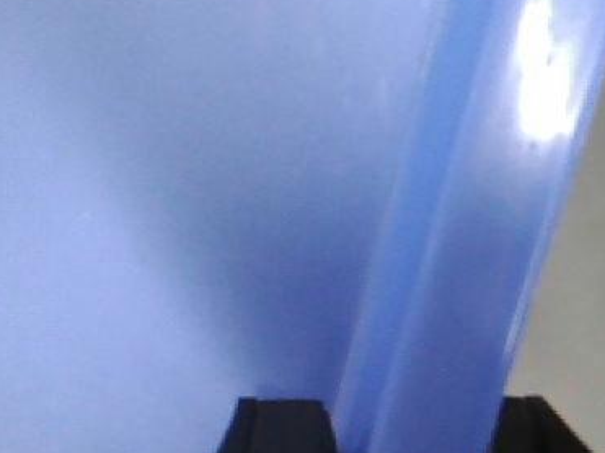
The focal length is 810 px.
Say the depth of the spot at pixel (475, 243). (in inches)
That's 3.7 inches.

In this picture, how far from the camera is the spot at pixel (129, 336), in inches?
The spot at pixel (129, 336) sits about 5.3 inches away.

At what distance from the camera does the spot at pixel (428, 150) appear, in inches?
Approximately 4.4 inches.

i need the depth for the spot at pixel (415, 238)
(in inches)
Around 4.3 inches.

